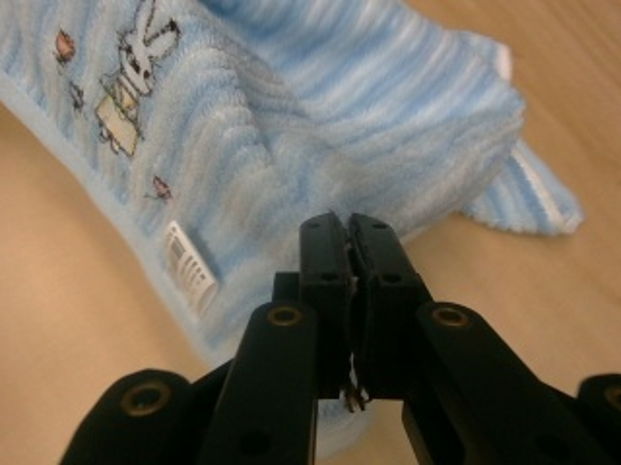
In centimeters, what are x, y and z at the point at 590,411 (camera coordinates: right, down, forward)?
(3.8, 2.4, 5.7)

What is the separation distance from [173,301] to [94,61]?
0.339 ft

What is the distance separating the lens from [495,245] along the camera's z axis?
241 millimetres

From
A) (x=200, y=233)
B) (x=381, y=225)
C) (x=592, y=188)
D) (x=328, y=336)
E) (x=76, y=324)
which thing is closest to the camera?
(x=328, y=336)

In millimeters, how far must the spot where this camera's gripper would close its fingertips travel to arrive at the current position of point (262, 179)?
45

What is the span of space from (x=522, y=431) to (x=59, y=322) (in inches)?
8.08

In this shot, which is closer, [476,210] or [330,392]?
[330,392]

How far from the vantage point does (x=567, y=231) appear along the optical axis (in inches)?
9.69

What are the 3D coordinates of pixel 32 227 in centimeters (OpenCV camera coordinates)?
(-13.8, -0.2, 20.4)

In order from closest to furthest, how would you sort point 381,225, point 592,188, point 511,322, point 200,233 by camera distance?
point 381,225
point 200,233
point 511,322
point 592,188

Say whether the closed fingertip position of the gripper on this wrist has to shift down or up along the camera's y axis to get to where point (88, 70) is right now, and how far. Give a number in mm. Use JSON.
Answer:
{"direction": "up", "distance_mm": 72}

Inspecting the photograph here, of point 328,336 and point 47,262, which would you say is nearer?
point 328,336

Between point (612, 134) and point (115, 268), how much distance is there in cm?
30.9

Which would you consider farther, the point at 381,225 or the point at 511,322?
the point at 511,322

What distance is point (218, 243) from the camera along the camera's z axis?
0.536 feet

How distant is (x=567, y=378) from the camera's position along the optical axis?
8.92 inches

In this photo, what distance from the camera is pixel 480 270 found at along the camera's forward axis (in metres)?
0.235

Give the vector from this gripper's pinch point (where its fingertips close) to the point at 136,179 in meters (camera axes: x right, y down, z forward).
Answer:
(-0.078, -0.029, 0.061)

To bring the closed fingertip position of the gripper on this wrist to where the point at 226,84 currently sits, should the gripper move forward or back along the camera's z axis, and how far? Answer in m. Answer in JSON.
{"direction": "forward", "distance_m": 0.031}

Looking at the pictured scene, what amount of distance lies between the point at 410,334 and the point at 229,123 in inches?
3.83

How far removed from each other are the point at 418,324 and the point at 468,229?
184 mm

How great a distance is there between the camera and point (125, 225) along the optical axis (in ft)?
0.605

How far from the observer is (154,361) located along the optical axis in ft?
0.648

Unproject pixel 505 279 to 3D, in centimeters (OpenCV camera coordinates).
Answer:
(10.8, 2.6, 23.6)

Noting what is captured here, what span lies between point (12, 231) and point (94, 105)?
84 millimetres

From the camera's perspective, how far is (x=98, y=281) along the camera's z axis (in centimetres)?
20.3

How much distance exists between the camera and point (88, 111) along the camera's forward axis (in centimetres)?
17.3
